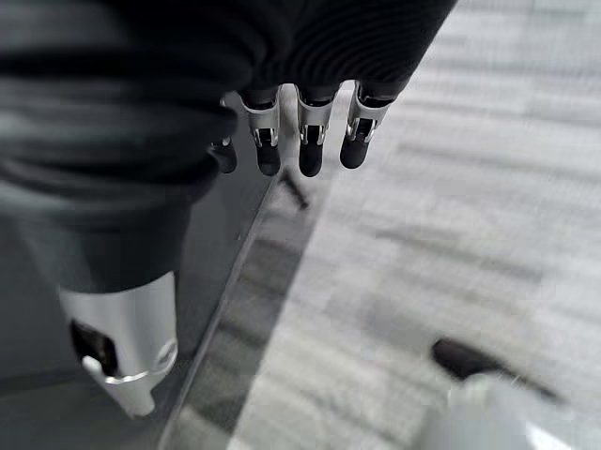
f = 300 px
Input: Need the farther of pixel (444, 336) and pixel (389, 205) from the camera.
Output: pixel (389, 205)
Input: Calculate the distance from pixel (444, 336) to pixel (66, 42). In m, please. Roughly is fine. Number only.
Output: 0.63
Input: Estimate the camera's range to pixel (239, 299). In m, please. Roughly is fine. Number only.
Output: 0.74
